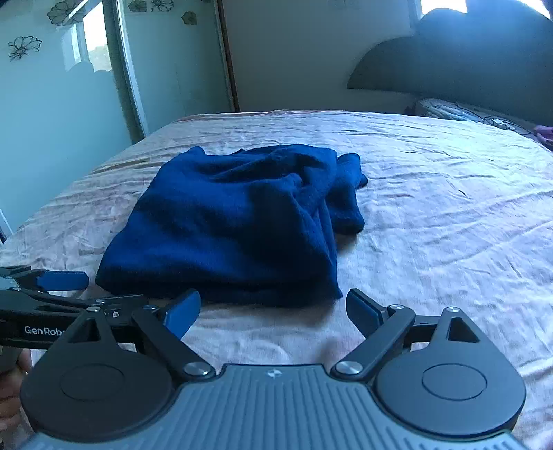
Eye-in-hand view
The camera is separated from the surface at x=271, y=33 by 46.3 inches.
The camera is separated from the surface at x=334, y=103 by 52.0 inches.
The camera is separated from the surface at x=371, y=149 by 15.3 inches.
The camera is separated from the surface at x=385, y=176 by 12.1 inches.
